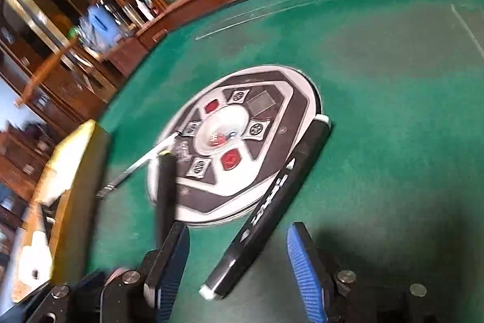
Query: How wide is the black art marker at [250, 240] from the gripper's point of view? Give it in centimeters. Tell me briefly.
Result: Somewhere near 1.8 cm.
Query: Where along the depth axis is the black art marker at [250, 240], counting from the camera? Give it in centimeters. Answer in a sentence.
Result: It's 15.1 cm away.
